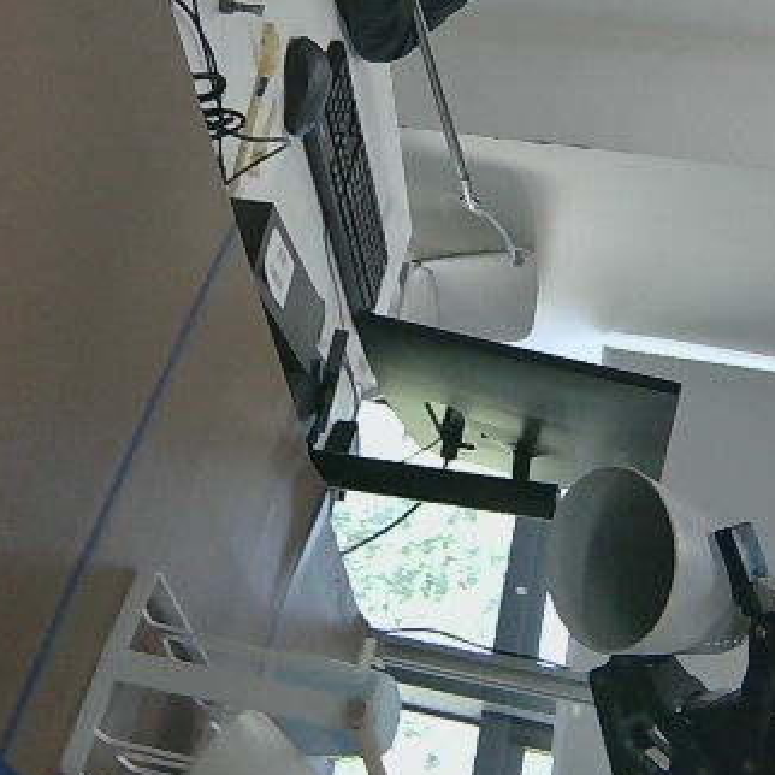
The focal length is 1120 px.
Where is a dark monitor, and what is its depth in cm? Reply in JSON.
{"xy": [576, 415], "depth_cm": 113.8}
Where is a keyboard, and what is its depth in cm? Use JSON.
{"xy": [335, 145], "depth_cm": 135.9}
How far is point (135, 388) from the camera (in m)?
0.721
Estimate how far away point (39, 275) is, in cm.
59.3
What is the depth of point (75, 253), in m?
0.626
